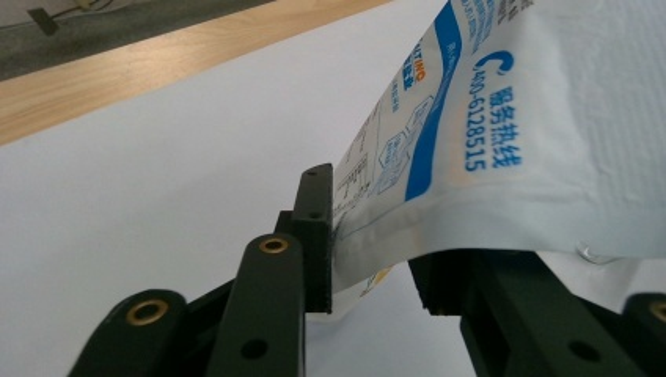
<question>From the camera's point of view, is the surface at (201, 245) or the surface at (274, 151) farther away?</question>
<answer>The surface at (274, 151).</answer>
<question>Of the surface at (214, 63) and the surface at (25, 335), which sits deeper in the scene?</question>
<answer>The surface at (214, 63).</answer>
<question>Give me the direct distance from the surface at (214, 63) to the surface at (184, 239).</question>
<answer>~7.3 inches.</answer>
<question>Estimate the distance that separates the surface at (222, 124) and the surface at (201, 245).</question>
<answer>~3.8 inches.</answer>
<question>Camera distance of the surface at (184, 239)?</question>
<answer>~8.0 inches.</answer>
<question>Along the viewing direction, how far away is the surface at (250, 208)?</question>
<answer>~8.7 inches.</answer>
